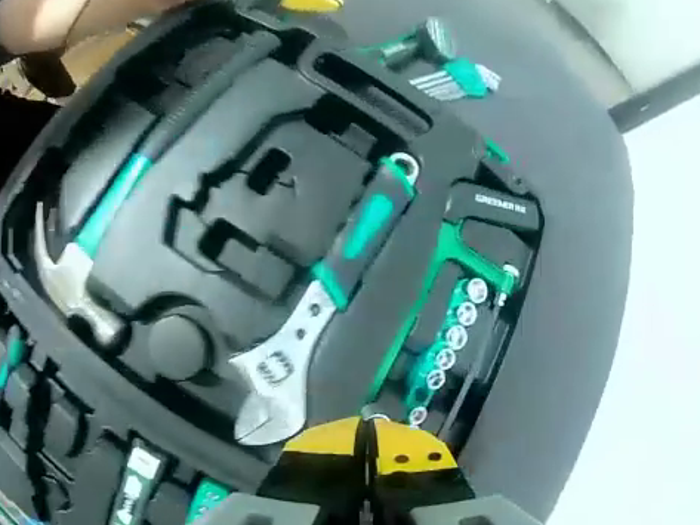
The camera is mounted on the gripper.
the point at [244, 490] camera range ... 5.3 inches
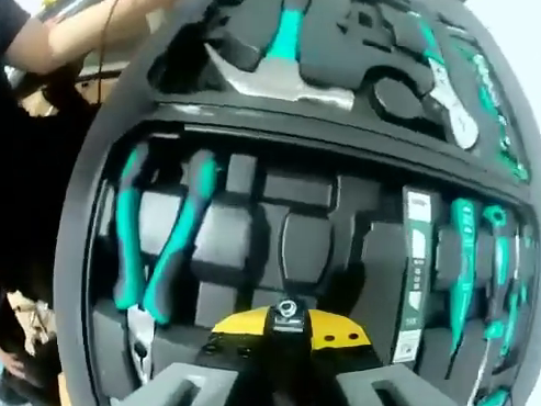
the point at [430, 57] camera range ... 5.8 inches
